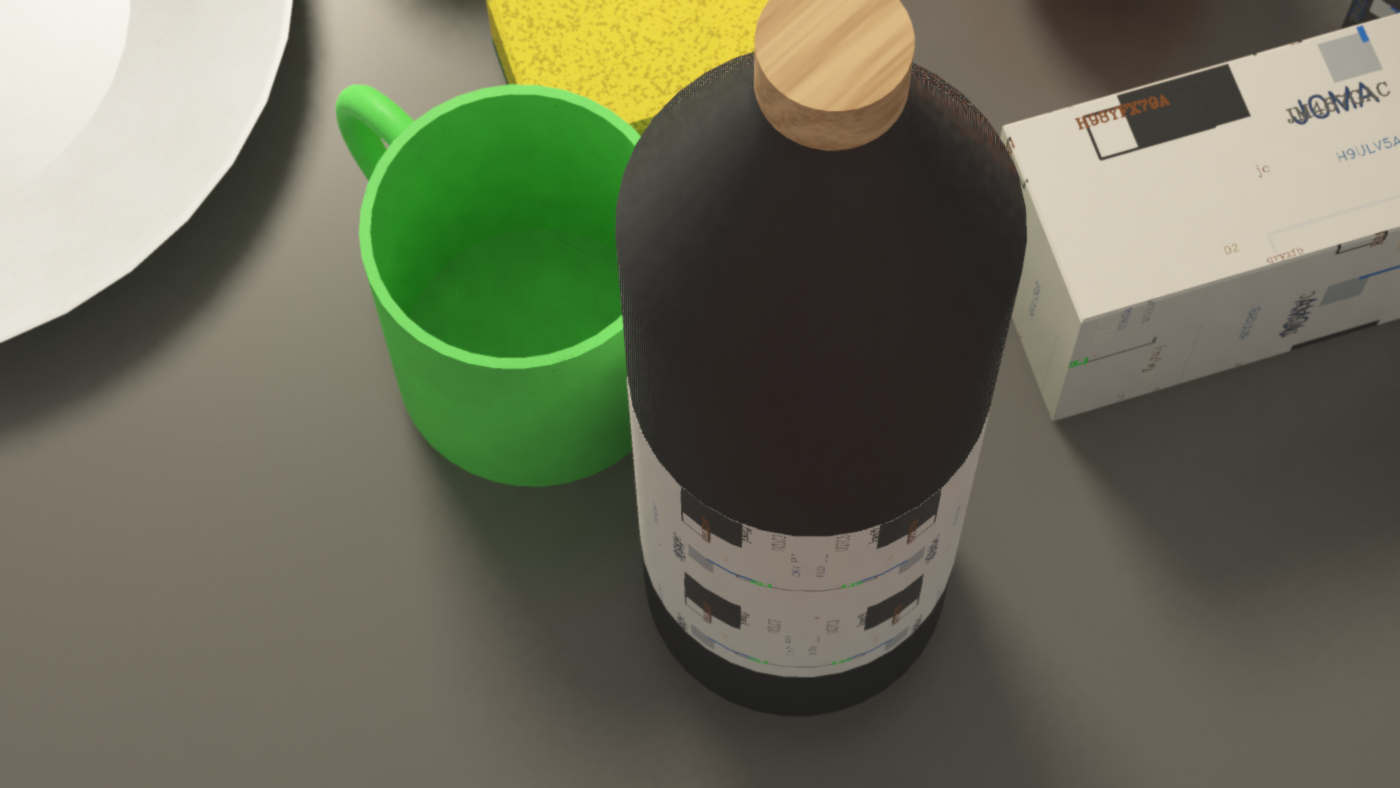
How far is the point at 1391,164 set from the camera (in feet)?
2.545

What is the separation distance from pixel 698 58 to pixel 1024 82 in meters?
0.108

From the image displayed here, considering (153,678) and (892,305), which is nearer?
(892,305)

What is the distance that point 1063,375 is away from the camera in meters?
0.796

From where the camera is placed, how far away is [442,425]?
0.796 meters

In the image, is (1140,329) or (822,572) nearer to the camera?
(822,572)

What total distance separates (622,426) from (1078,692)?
0.151 m

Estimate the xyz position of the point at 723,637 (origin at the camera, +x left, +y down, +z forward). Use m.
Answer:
(-0.006, 0.065, 0.741)

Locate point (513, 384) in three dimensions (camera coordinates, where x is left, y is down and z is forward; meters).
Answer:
(0.050, -0.003, 0.748)

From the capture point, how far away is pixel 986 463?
2.697 feet

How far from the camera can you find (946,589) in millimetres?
784

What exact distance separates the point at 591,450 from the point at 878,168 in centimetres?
27.7

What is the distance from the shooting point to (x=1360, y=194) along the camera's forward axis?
772 millimetres

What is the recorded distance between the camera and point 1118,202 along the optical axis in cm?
77.2

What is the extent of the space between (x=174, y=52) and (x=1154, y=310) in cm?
31.6

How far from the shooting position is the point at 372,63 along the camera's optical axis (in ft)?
2.869
